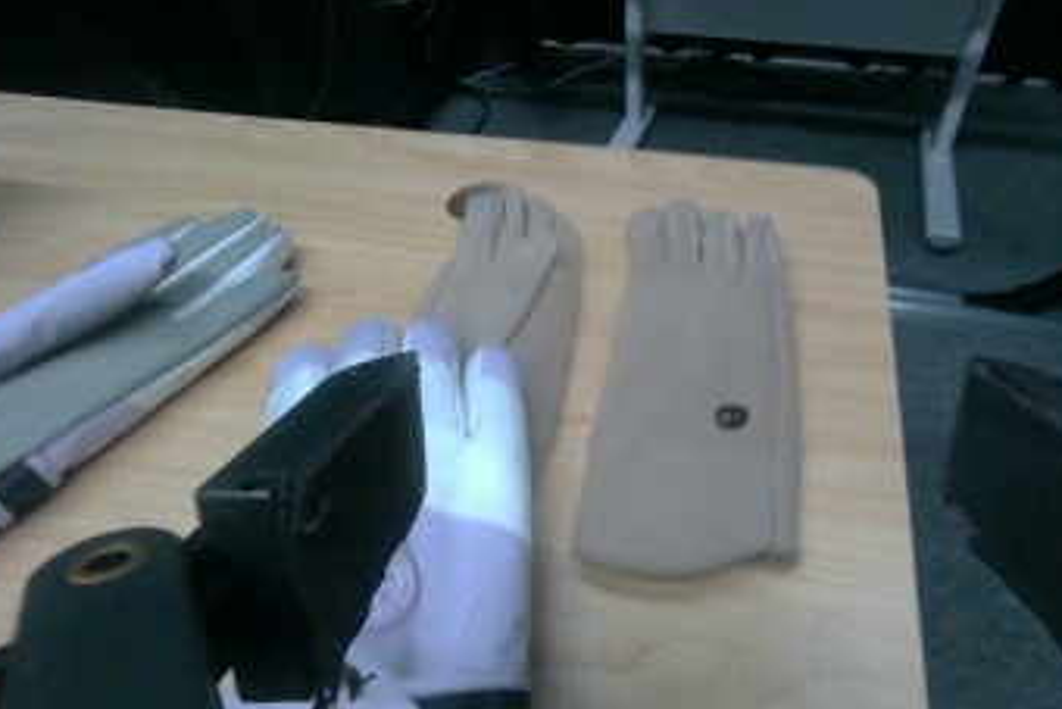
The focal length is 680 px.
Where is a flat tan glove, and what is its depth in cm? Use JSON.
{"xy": [707, 410], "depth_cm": 30.1}
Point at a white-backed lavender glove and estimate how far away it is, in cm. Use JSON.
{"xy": [457, 504], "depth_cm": 23.7}
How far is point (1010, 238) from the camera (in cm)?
147.2
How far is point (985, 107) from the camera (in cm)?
193.5
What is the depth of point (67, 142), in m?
0.512
